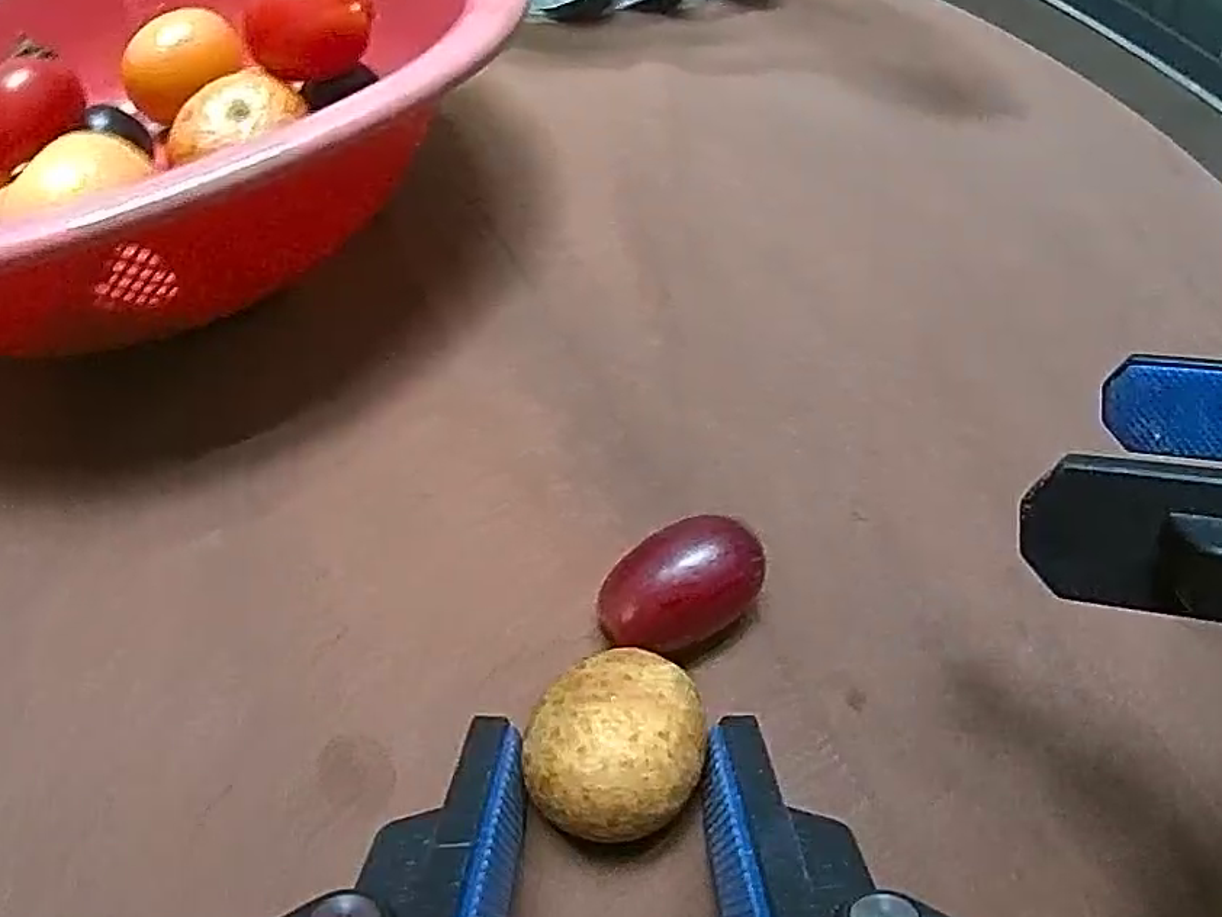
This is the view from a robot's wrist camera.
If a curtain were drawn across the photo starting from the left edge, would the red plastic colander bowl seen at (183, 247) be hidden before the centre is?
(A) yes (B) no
A

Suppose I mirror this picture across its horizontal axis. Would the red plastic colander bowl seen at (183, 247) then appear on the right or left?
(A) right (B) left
B

